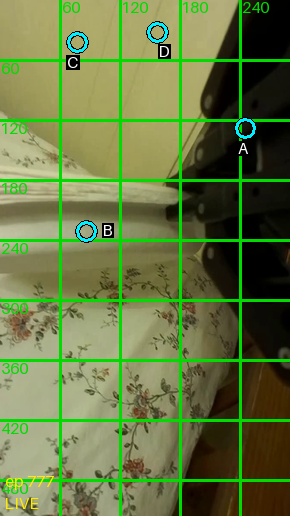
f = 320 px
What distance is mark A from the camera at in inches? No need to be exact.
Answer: Around 4 inches.
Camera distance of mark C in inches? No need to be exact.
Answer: Mark C sits about 22 inches away.
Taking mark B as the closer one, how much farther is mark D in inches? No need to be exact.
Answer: 13 inches behind.
